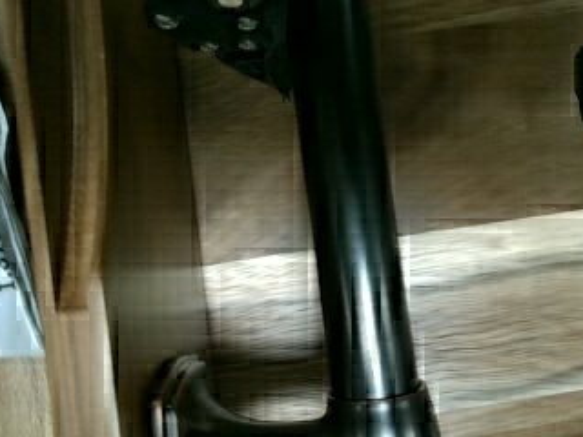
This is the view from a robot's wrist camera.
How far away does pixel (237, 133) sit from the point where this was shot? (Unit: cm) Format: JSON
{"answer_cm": 20.4}
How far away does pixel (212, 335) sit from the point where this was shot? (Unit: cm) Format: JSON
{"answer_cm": 20.1}
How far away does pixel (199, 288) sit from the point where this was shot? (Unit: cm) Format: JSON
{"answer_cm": 19.3}
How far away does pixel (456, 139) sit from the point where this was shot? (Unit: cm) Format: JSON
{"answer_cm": 20.3}
